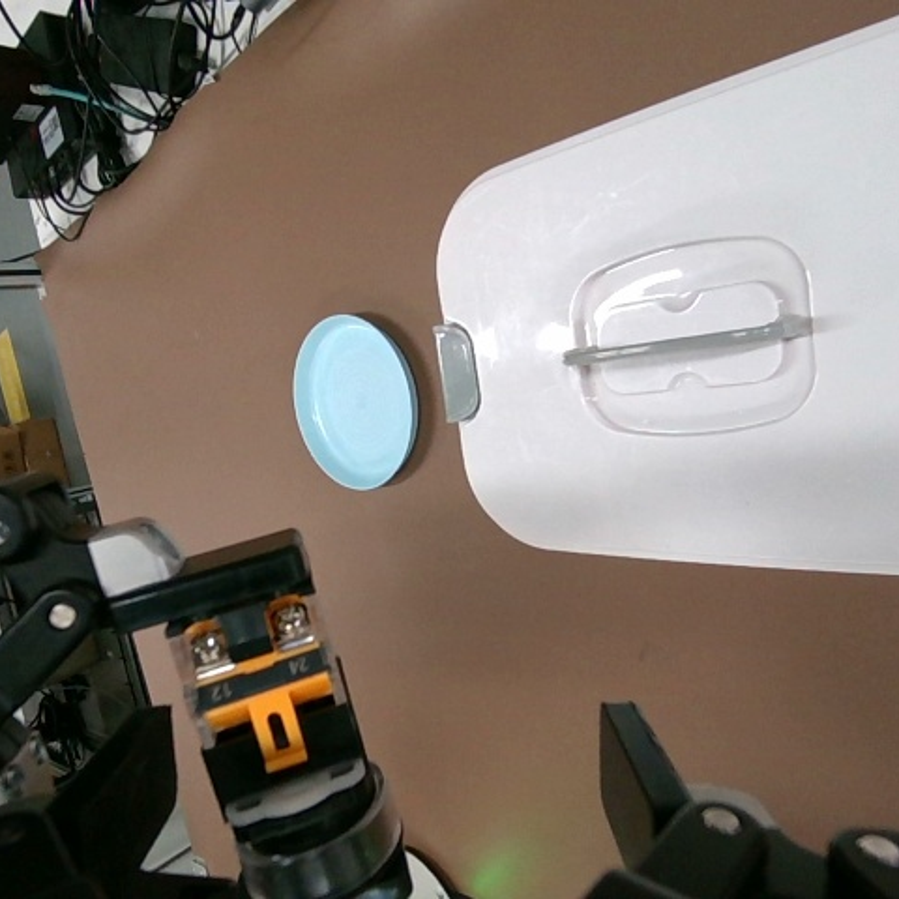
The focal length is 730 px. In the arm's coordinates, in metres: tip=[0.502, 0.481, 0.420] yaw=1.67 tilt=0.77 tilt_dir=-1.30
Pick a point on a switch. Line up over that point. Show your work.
Switch: at (274, 703)
Spot straight below the gripper: (784, 476)
Error right in the picture ≈ 0.022 m, ignoring height (the point only appears left of the landing spot because of the viewpoint)
Error up in the picture ≈ 0.034 m, ignoring height (the point only appears below the landing spot because of the viewpoint)
Picture right, in the arm's axes = (cos(yaw), sin(yaw)) = (cos(1.67), sin(1.67)) = (-0.099, 0.995)
Picture up, in the arm's axes = (-sin(yaw), cos(yaw)) = (-0.995, -0.099)
Move = error right × picture right + error up × picture up = 0.022 × (-0.099, 0.995) + 0.034 × (-0.995, -0.099) = (-0.036, 0.019) m
Target = tip + move = (0.502, 0.481) + (-0.036, 0.019) = (0.466, 0.500) m
Length of the move = √((-0.036)² + 0.019²) = 0.041 m
Lined up before moving (within 0.02 m)? 0.041 ≥ 0.02, so no
